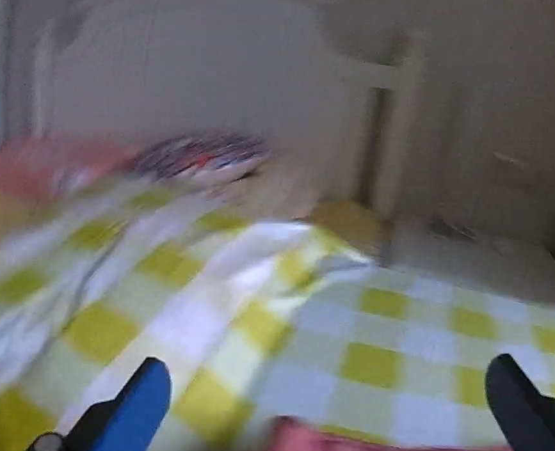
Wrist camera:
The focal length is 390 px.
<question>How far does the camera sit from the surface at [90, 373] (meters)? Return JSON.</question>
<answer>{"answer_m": 0.284}</answer>
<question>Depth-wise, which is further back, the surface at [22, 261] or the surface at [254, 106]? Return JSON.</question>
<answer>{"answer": "surface at [254, 106]"}</answer>
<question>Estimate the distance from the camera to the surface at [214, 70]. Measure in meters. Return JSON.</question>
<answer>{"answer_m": 1.259}</answer>
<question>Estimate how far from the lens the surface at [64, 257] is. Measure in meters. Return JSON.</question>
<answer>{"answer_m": 0.436}</answer>
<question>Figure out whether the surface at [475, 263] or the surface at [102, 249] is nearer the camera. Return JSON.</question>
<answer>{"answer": "surface at [102, 249]"}</answer>
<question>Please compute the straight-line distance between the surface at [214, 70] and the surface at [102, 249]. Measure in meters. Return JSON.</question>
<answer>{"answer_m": 0.976}</answer>
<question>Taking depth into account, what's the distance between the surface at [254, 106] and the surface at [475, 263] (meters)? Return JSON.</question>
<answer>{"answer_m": 0.831}</answer>
